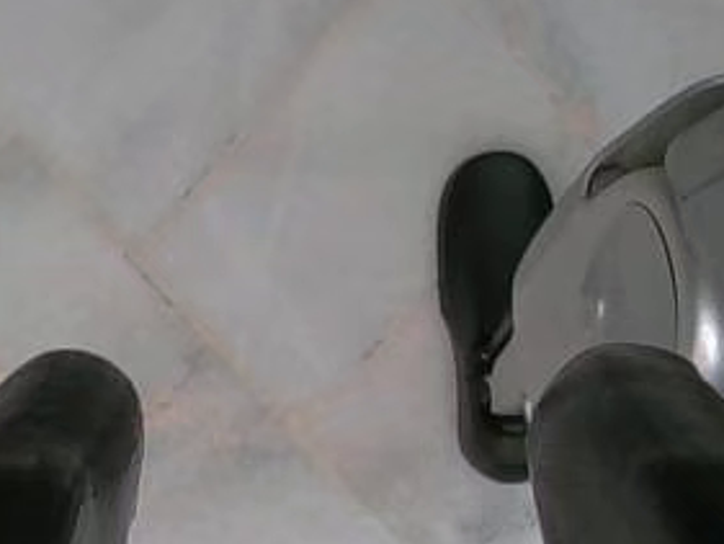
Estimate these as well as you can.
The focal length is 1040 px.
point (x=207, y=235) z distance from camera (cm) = 62
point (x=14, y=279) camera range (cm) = 62
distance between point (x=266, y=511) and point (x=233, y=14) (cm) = 30
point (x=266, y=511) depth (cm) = 63
